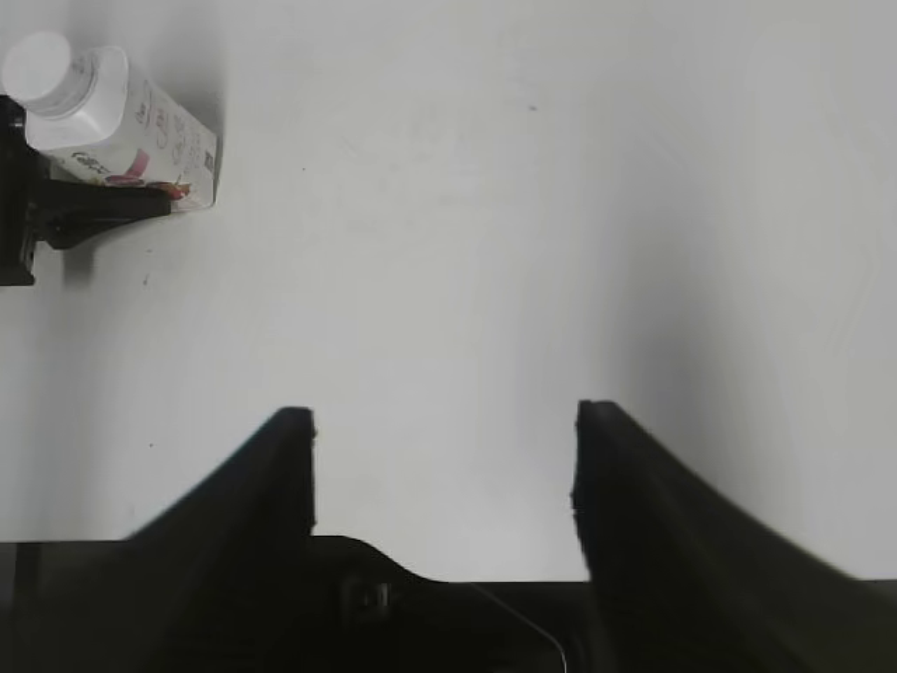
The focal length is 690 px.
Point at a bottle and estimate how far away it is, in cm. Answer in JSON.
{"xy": [98, 118], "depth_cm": 35.2}
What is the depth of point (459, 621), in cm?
36.5
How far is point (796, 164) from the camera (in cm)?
38.2
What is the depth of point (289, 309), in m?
0.421
